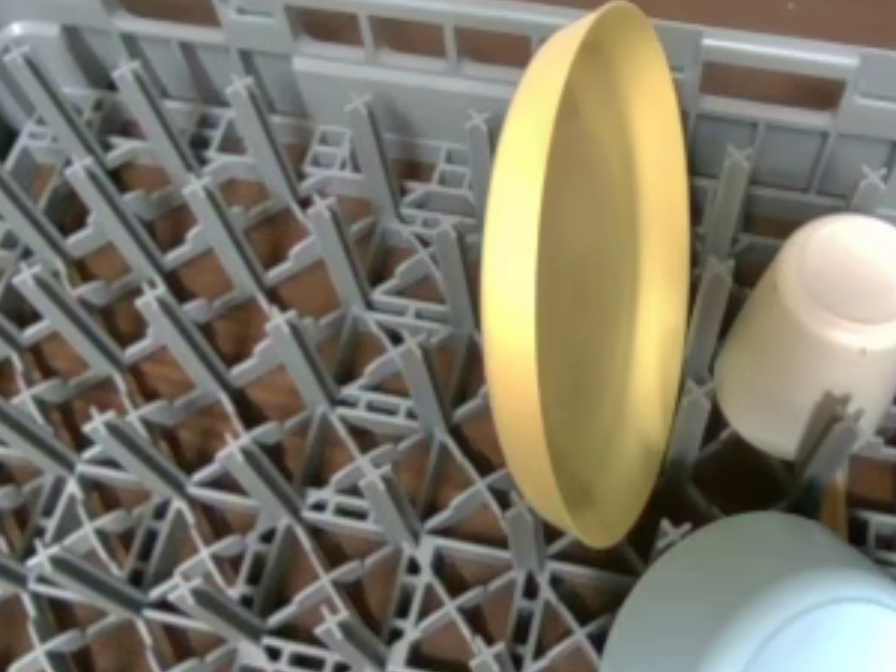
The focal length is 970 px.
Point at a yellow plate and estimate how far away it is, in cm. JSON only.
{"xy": [583, 237], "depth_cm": 37.2}
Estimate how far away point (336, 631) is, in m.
0.38
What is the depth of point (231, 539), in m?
0.42
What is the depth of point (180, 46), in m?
0.48
